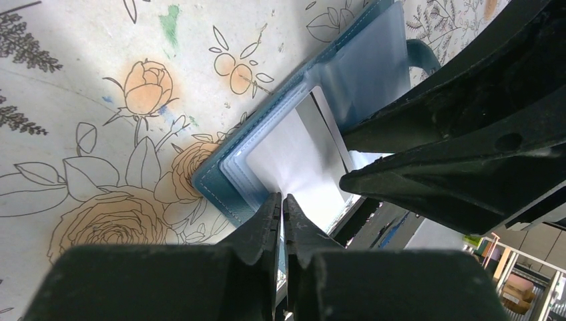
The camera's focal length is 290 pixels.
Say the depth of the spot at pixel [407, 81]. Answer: 7.6 in.
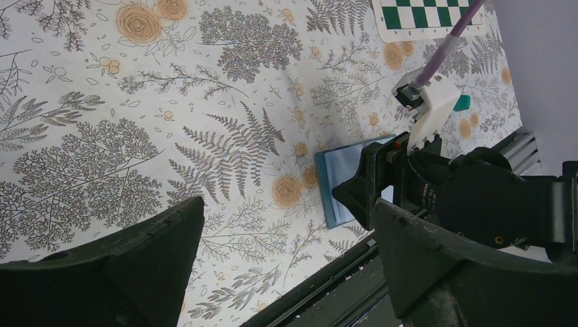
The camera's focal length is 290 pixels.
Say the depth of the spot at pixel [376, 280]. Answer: 16.8 in.
